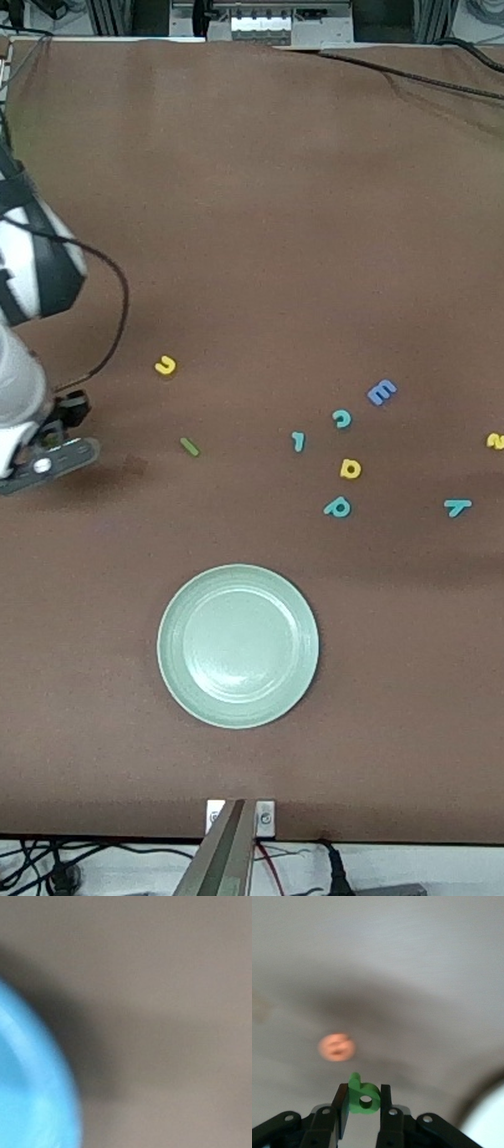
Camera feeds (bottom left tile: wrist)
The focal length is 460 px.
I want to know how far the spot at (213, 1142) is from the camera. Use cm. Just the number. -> 26.0
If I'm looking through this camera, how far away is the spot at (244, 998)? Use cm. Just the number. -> 21.9
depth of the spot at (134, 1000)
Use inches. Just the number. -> 8.9
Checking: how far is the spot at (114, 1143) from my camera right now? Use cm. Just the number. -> 26.8
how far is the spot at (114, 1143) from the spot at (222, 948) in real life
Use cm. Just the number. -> 13.0
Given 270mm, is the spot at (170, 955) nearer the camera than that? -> Yes.
